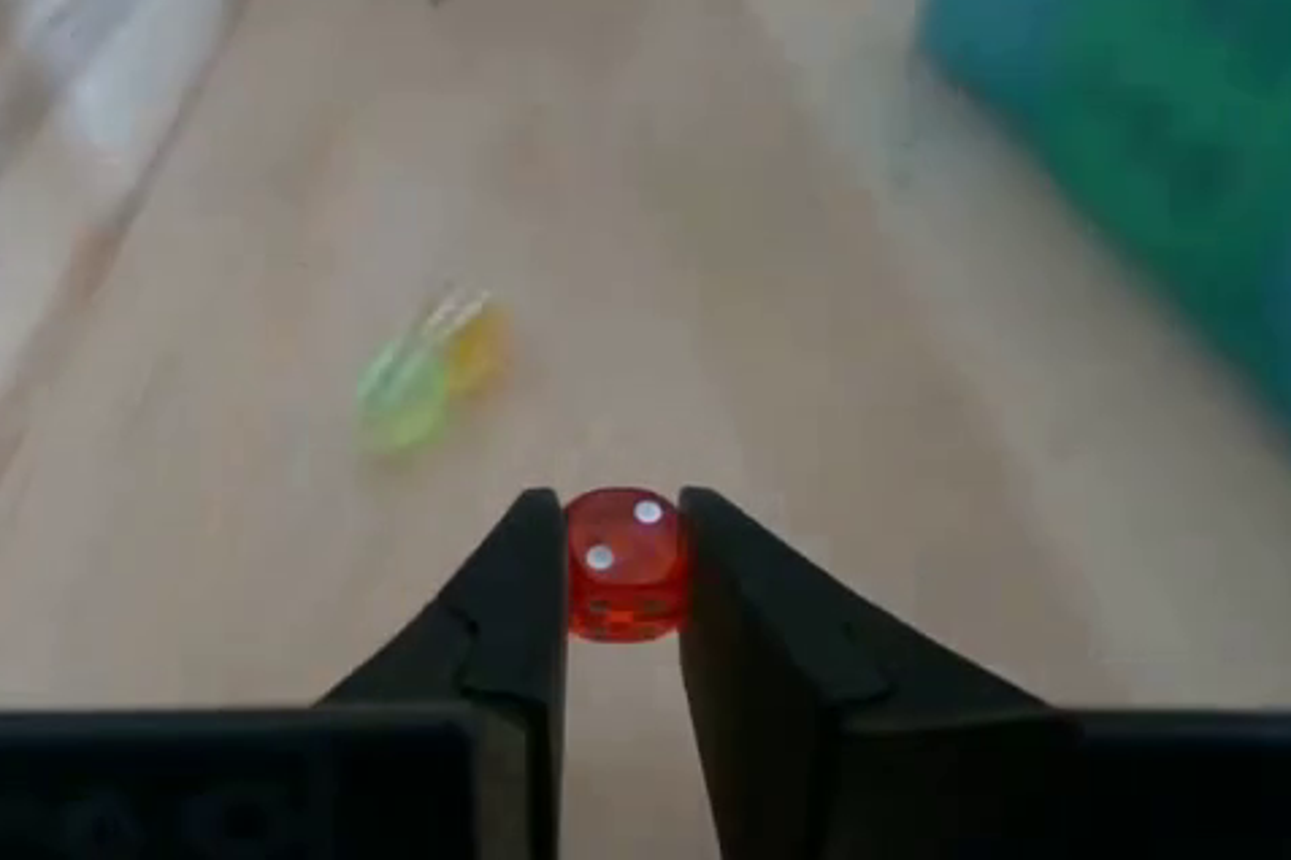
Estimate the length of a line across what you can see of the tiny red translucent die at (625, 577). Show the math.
Physical size ~ 1.7 cm
Edge pixels: (624, 487), (627, 641)
Size in the image = sqrt((627 - 624)**2 + (641 - 487)**2) = 154 px
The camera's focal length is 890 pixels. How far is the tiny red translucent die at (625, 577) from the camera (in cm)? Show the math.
Distance = focal length * physical size / size in the image = 890 * 1.7 / 154 = 9.8 cm
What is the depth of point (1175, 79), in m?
0.173
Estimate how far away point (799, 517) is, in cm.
15.3
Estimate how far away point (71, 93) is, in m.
0.294
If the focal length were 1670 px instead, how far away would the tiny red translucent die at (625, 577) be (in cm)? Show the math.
Distance = focal length * physical size / size in the image = 1670 * 1.7 / 154 = 18.4 cm
